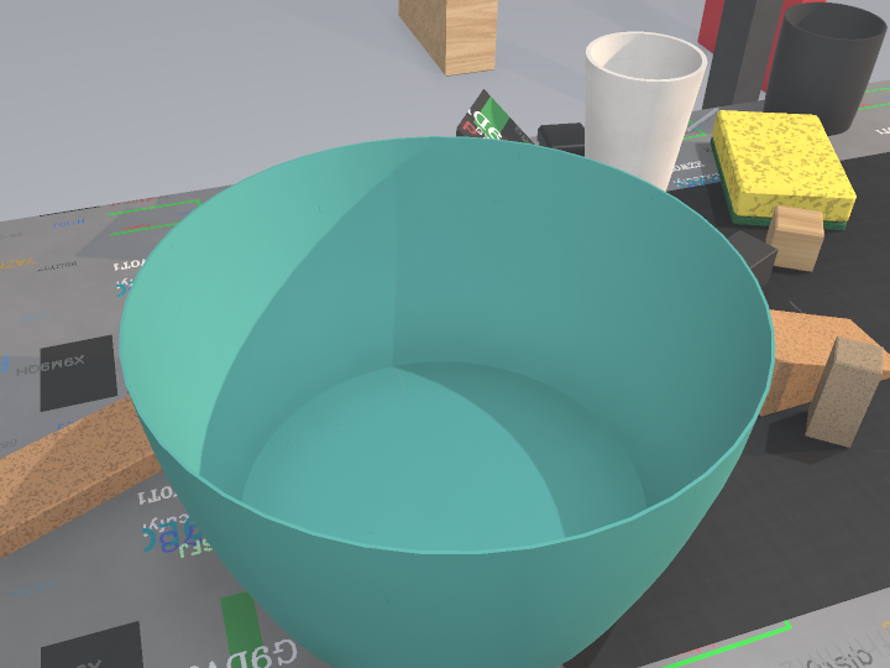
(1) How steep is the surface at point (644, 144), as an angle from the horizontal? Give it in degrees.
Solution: Approximately 84°
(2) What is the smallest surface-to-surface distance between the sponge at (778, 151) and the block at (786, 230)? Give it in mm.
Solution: Approximately 16 mm
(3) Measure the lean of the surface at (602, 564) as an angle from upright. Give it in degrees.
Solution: Approximately 6°
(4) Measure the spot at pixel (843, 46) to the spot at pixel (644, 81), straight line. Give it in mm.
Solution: Approximately 218 mm
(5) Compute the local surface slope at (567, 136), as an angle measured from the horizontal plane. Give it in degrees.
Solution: Approximately 0°
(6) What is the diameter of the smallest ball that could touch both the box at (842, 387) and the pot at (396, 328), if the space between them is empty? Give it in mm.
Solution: Approximately 78 mm
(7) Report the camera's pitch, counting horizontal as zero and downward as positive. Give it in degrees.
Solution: Approximately 41°
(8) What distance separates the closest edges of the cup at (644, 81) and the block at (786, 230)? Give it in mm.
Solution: Approximately 67 mm
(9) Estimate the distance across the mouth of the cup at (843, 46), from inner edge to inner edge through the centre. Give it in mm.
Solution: Approximately 70 mm
